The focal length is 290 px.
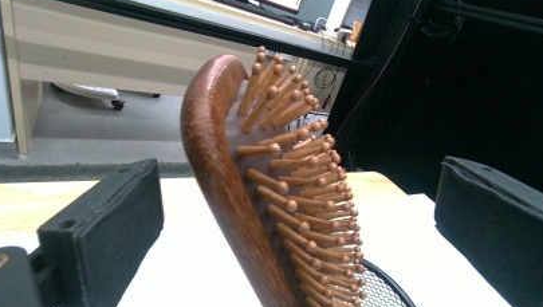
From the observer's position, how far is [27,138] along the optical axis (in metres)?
1.155

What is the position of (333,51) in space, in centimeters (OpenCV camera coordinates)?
(32.5, -53.7, 153.0)

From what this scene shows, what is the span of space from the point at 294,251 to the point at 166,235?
23.2 centimetres

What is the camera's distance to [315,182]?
0.080 metres

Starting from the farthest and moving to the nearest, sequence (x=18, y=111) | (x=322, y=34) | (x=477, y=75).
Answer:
(x=322, y=34) → (x=477, y=75) → (x=18, y=111)

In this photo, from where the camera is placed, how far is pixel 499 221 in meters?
0.073

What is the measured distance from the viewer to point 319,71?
1.572 meters

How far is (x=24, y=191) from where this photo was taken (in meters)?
0.295

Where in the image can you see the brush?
(252, 192)

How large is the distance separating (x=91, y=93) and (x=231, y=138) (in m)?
1.793

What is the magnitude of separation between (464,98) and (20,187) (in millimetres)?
1417

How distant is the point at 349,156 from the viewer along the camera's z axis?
4.779ft

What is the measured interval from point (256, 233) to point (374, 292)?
0.484ft

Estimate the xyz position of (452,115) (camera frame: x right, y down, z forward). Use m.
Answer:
(0.777, -0.161, 1.247)

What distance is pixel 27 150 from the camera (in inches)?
45.66

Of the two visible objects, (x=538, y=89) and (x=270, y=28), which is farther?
(x=270, y=28)

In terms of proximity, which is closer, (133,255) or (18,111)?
(133,255)

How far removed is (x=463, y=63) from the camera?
1.194 m
